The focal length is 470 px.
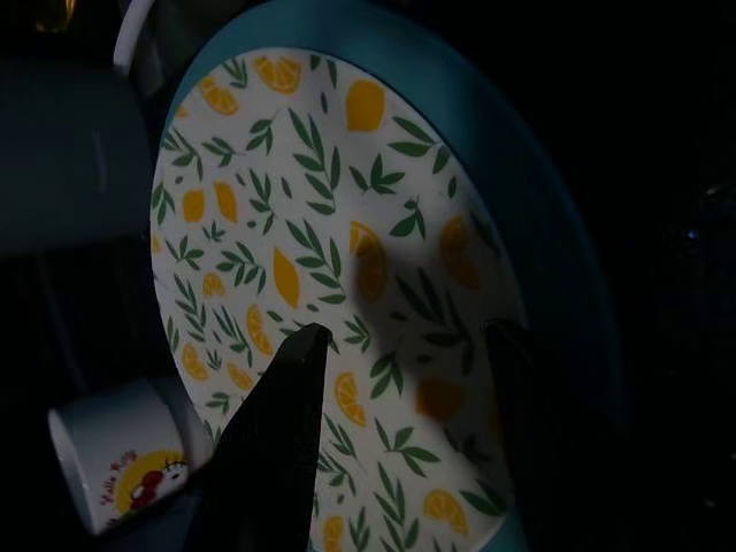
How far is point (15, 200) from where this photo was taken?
233 mm

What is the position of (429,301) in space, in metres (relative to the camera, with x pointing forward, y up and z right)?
(0.121, -0.007, 0.015)

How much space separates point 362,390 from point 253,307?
5.8cm

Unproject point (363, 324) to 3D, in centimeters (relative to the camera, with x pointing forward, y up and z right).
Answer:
(13.9, -1.5, -0.2)

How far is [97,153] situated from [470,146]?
23.7 cm

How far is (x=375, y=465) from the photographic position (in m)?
0.15

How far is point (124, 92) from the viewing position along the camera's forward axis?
0.26 m

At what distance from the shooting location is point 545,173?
0.289ft

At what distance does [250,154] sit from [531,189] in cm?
9.3

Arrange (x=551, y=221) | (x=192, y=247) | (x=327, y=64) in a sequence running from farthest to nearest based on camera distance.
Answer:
(x=192, y=247) → (x=327, y=64) → (x=551, y=221)

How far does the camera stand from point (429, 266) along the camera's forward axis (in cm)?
11.7

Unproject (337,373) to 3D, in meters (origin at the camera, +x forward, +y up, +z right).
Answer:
(0.152, -0.032, -0.011)

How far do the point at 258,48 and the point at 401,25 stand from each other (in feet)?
0.17

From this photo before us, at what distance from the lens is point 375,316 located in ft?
0.44

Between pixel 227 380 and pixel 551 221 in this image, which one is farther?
pixel 227 380

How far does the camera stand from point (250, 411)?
0.245 ft

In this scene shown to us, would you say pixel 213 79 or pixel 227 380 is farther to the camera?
pixel 227 380

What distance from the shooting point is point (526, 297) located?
3.82 inches

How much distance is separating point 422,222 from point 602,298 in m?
0.04

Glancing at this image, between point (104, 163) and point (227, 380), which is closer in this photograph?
point (227, 380)

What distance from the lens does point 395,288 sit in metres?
0.13

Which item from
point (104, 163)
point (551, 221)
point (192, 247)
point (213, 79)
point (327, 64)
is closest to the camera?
point (551, 221)

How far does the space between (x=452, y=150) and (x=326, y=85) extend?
0.133ft
